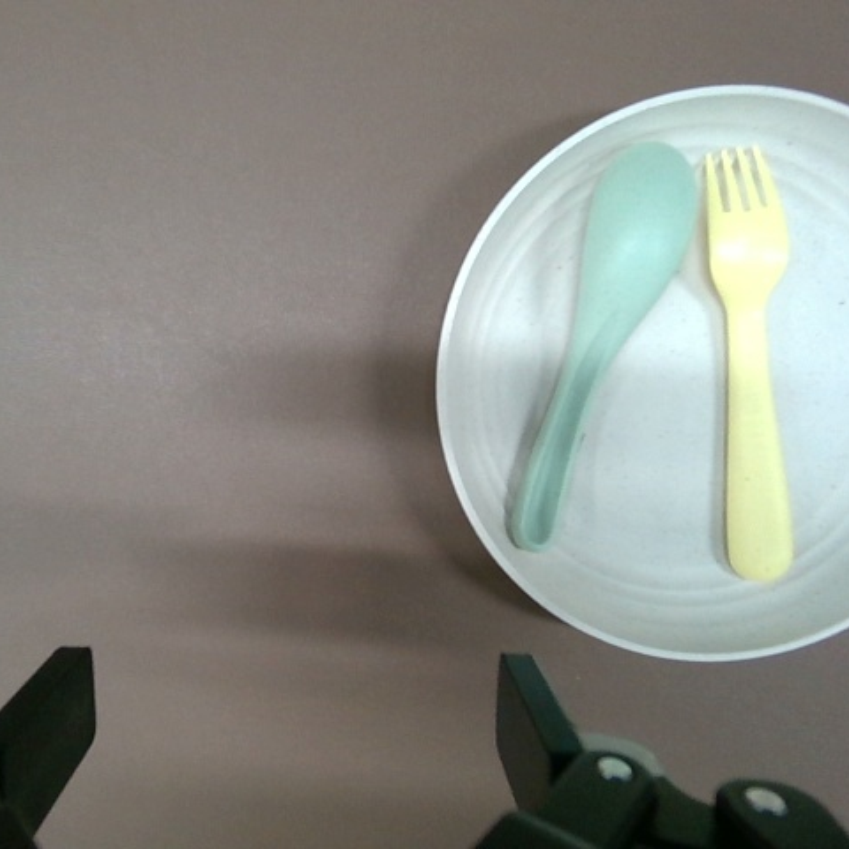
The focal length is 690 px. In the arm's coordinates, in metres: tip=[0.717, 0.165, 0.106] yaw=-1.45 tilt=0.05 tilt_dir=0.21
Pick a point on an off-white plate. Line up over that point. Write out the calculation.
Off-white plate: at (635, 570)
Going straight down, the gripper lands at: (315, 578)
Offset right in the picture ≈ 0.125 m
Offset up in the picture ≈ 0.002 m
Picture right, in the arm's axes = (cos(yaw), sin(yaw)) = (cos(-1.45), sin(-1.45)) = (0.121, -0.993)
Picture up, in the arm's axes = (-sin(yaw), cos(yaw)) = (0.993, 0.121)
Move = offset right × picture right + offset up × picture up = 0.125 × (0.121, -0.993) + 0.002 × (0.993, 0.121) = (0.017, -0.124) m
Target = tip + move = (0.717, 0.165) + (0.017, -0.124) = (0.734, 0.041) m
Length of the move = √(0.017² + (-0.124)²) = 0.125 m
Lined up already (within 0.02 m)? 0.125 ≥ 0.02, so no
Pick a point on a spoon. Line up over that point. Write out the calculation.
Spoon: at (642, 207)
Going straight down, the gripper lands at: (315, 578)
Offset right in the picture ≈ 0.117 m
Offset up in the picture ≈ 0.135 m
Picture right, in the arm's axes = (cos(yaw), sin(yaw)) = (cos(-1.45), sin(-1.45)) = (0.121, -0.993)
Picture up, in the arm's axes = (-sin(yaw), cos(yaw)) = (0.993, 0.121)
Move = offset right × picture right + offset up × picture up = 0.117 × (0.121, -0.993) + 0.135 × (0.993, 0.121) = (0.148, -0.100) m
Target = tip + move = (0.717, 0.165) + (0.148, -0.100) = (0.865, 0.065) m
Length of the move = √(0.148² + (-0.100)²) = 0.179 m
Lined up already (within 0.02 m)? 0.179 ≥ 0.02, so no
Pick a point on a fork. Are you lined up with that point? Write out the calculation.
Fork: at (749, 243)
Going straight down, the gripper lands at: (315, 578)
Offset right in the picture ≈ 0.158 m
Offset up in the picture ≈ 0.124 m
Picture right, in the arm's axes = (cos(yaw), sin(yaw)) = (cos(-1.45), sin(-1.45)) = (0.121, -0.993)
Picture up, in the arm's axes = (-sin(yaw), cos(yaw)) = (0.993, 0.121)
Move = offset right × picture right + offset up × picture up = 0.158 × (0.121, -0.993) + 0.124 × (0.993, 0.121) = (0.142, -0.142) m
Target = tip + move = (0.717, 0.165) + (0.142, -0.142) = (0.859, 0.023) m
Length of the move = √(0.142² + (-0.142)²) = 0.201 m
Lined up (within 0.02 m)? 0.201 ≥ 0.02, so no
